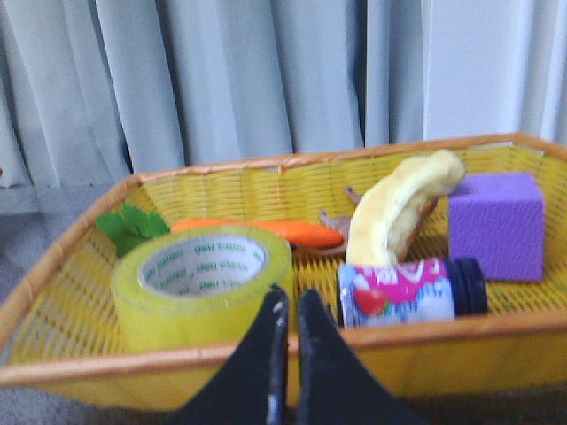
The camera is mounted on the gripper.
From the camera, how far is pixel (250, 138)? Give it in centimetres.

61.9 centimetres.

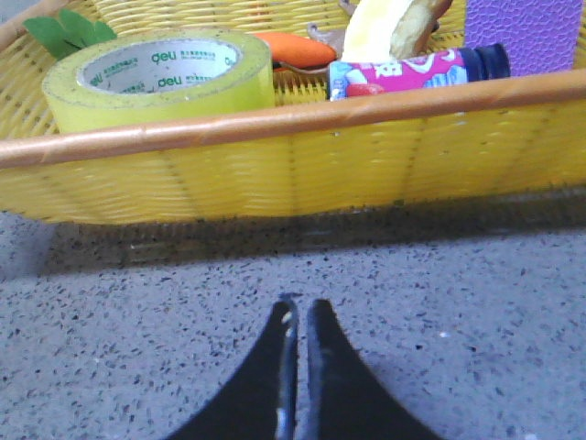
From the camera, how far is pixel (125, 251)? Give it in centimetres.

20.1 centimetres.

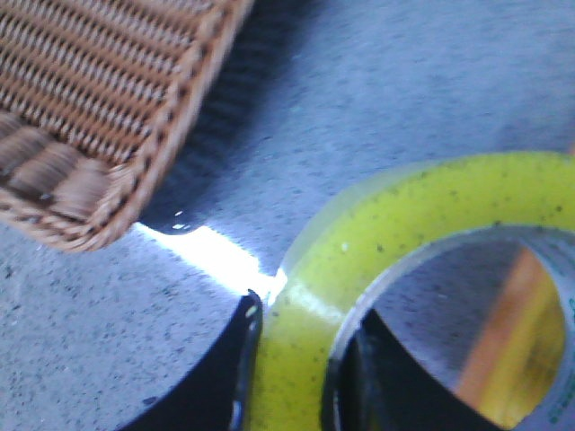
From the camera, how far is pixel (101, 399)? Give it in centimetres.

26.9 centimetres.

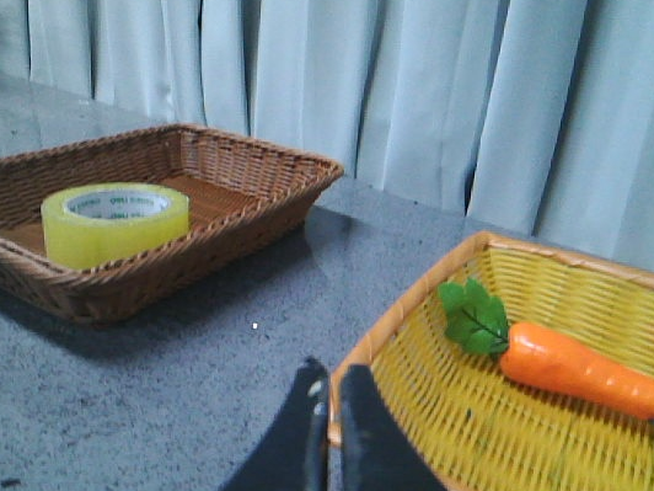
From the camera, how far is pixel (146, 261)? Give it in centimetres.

39.5 centimetres.

